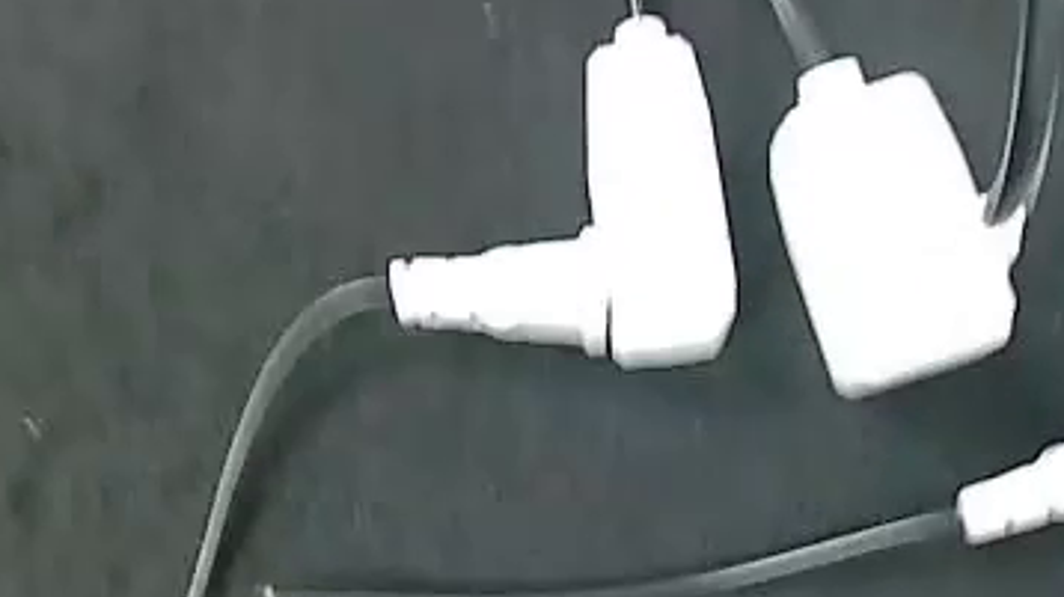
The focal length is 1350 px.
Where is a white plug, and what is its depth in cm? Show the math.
Position in the image: (902, 265)
Edges: (846, 59), (950, 369)
Apparent size = √((950 - 846)² + (369 - 59)²) = 327 px
True size ≈ 5.9 cm
Depth = focal length × true size / apparent size = 1350 × 5.9 / 327 = 24.4 cm
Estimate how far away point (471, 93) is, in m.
0.26
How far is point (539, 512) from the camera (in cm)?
25.3
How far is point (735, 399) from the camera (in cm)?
25.3
